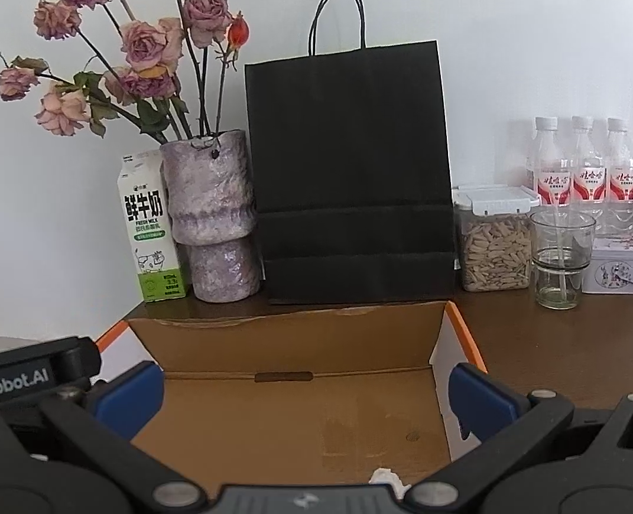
In camera coordinates, the surface at (x=398, y=75) has a depth of 49.6 cm.
From the lens, the surface at (x=171, y=256) is about 65.7 cm away.
The distance between the lens and the surface at (x=286, y=199) is 57.5 cm.
